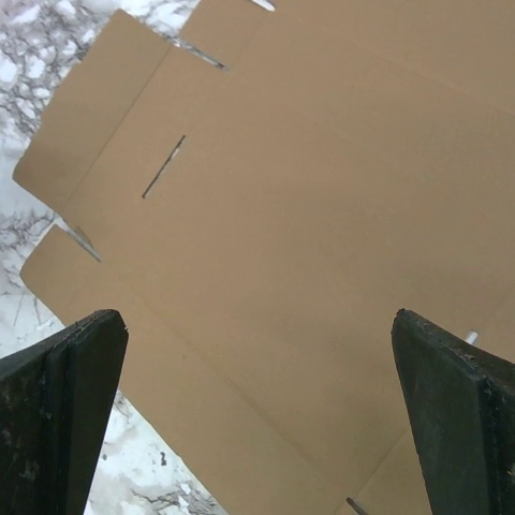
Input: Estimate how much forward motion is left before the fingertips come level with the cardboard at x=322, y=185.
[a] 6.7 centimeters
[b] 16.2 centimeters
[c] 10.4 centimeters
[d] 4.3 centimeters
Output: [b] 16.2 centimeters
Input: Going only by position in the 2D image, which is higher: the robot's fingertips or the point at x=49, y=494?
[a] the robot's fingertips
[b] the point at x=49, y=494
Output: [a] the robot's fingertips
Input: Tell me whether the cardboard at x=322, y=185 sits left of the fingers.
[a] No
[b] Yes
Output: [a] No
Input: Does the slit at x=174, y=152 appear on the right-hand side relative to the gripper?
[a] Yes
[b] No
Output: [b] No
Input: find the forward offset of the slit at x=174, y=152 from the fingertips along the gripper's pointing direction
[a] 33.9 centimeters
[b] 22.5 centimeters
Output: [b] 22.5 centimeters
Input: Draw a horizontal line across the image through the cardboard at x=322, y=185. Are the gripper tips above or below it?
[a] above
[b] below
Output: [b] below
